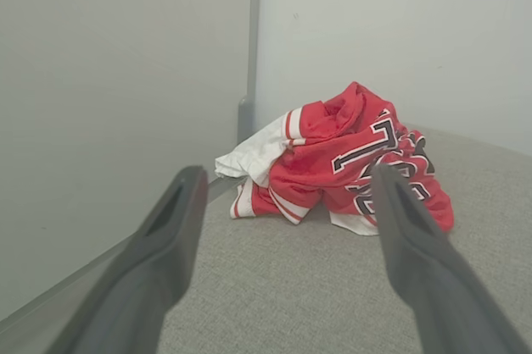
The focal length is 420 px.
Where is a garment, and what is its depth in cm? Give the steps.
Position in the image: (308, 158)
Edge pixels: (330, 100), (336, 224)
Size in the image = √((336 - 330)² + (224 - 100)²) = 124 px
True size ≈ 10.7 cm
Depth = focal length × true size / size in the image = 420 × 10.7 / 124 = 36.2 cm
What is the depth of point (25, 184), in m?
0.550
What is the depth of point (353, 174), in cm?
32.7
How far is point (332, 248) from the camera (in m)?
0.331
